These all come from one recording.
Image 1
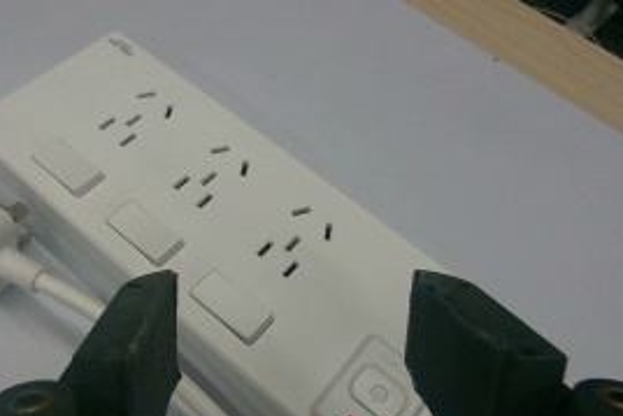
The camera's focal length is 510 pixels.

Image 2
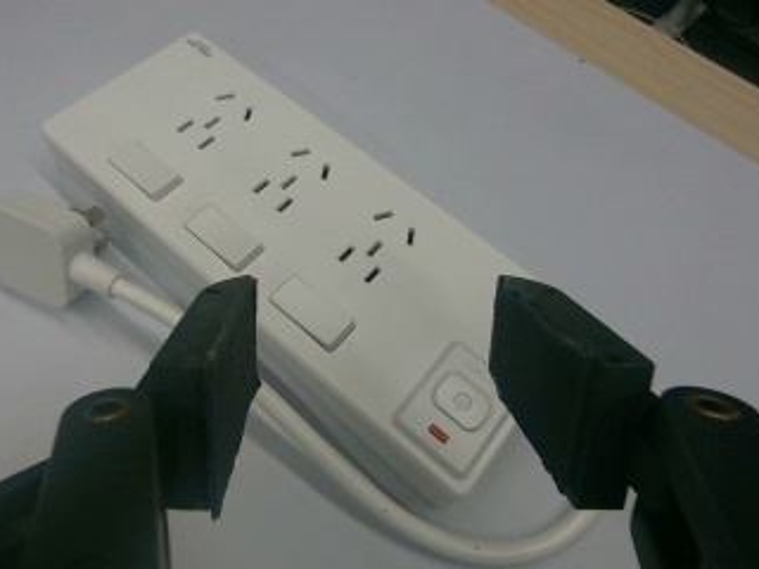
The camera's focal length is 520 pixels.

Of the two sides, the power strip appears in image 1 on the left.
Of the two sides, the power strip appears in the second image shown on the left.
